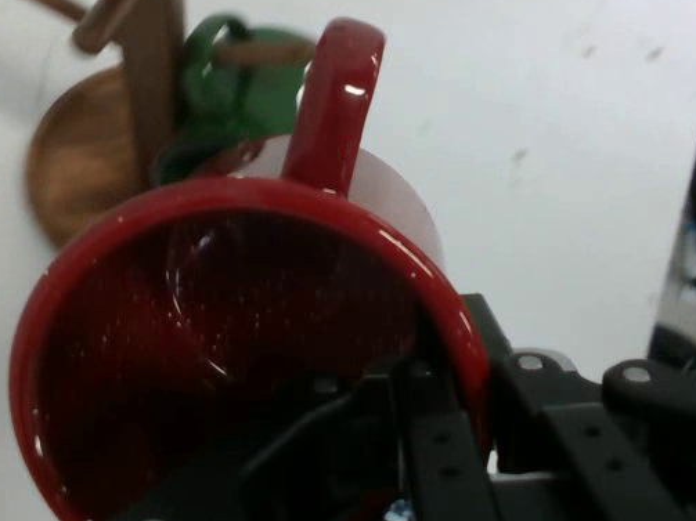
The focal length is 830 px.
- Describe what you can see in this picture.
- A shiny red mug fills much of the view, with the black fingers of a gripper at its rim. Behind it are a green mug and a wooden stand with pegs on a round base. They are on a white surface with a few dark marks.
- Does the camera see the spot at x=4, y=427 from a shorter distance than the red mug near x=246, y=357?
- No
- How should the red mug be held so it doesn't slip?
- Firmly but gently, by the rim or handle.
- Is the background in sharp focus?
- No, the background looks blurry.
